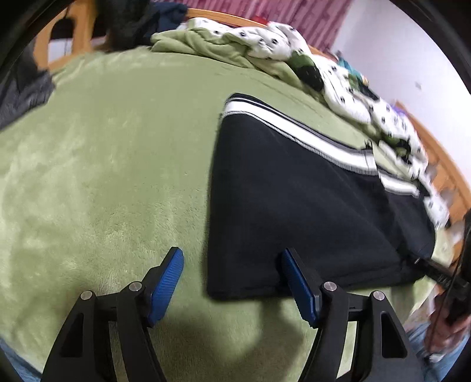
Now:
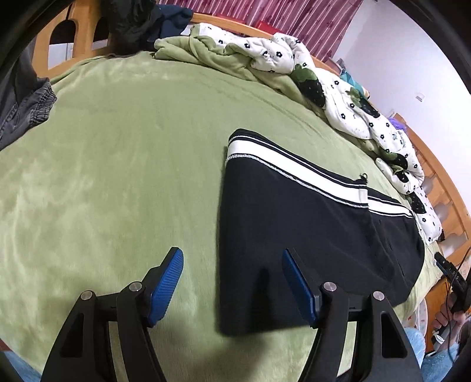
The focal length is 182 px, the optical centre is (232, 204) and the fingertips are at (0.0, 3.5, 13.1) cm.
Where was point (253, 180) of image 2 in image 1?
[250, 137]
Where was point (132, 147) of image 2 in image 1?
[127, 121]
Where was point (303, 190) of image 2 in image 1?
[305, 153]
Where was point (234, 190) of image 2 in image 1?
[230, 143]
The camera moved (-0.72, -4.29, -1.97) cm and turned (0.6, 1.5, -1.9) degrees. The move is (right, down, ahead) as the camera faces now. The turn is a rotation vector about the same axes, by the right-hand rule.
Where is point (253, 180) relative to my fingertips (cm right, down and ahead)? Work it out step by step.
In image 1: (250, 137)
Lens distortion: too large to triangulate
Depth by eye ≈ 20.3 cm
Right of the camera = (x − centre x) × depth / focal length = (253 − 232) × 20.3 / 182 = 2.3 cm
Down from the camera = (y − centre y) × depth / focal length = (180 − 204) × 20.3 / 182 = -2.7 cm
From the fingertips = (right, down, depth) − fingertips = (2.3, -2.7, 20.3) − (0.0, 3.5, 13.1) = (2.3, -6.2, 7.2) cm
If I closed now, would that point be between the fingertips? no
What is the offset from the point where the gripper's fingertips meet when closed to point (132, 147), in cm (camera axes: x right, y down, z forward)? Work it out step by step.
In image 1: (127, 121)
Lens distortion: too large to triangulate
Depth by eye ≈ 20.3 cm
Right of the camera ≈ -13.1 cm
Down from the camera ≈ -7.5 cm
From the fingertips = (right, down, depth) − fingertips = (-13.1, -7.5, 20.3) − (0.0, 3.5, 13.1) = (-13.1, -11.0, 7.2) cm
If I closed now, would that point be between the fingertips? no
